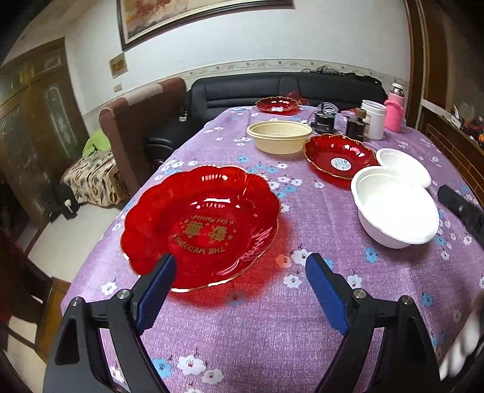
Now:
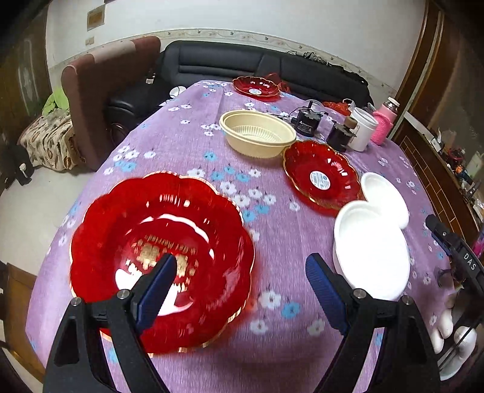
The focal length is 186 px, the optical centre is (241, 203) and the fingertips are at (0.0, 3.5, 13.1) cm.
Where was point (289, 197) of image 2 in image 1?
[313, 178]
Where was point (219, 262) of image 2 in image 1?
[254, 227]
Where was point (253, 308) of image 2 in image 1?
[287, 264]
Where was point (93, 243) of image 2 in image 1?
[144, 225]
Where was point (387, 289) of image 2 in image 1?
[417, 234]
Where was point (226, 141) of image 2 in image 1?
[256, 147]
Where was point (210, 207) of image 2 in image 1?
[245, 184]
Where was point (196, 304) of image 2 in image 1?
[233, 262]
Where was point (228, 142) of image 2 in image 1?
[258, 147]
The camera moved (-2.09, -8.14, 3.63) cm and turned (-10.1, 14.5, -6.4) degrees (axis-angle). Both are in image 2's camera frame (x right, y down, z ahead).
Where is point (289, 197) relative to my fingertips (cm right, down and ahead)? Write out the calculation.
In image 1: (313, 178)
Lens distortion: small
Without the rotation = (313, 178) rotated by (10.1, -14.5, 6.4) degrees = (268, 152)
Shift in y = 152 - 197 = -45 px
Pixels from centre = 152 - 203 = -51 px
Depth = (focal length * move down - pixels from centre * move ahead) / shift = (186 * (-8.14) - (-51) * 3.63) / (-45) = (-1514.04 - (-185.13)) / (-45) = -1328.91 / (-45) = 29.5 cm
Right of the camera ≈ 7.8 cm
Down from the camera ≈ -1.1 cm
Offset = (right, down, depth) - fingertips = (7.8, -1.1, 29.5) - (0.0, 3.5, 13.1) = (7.8, -4.6, 16.4) cm
Is that point where the fingertips would close? no
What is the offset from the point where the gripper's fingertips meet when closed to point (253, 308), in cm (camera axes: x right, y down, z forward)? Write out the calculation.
In image 1: (287, 264)
Lens distortion: too large to triangulate
Depth by eye ≈ 18.4 cm
Right of the camera ≈ 1.4 cm
Down from the camera ≈ 11.6 cm
Offset = (right, down, depth) - fingertips = (1.4, 11.6, 18.4) - (0.0, 3.5, 13.1) = (1.4, 8.1, 5.3) cm
Is that point where the fingertips would close? no
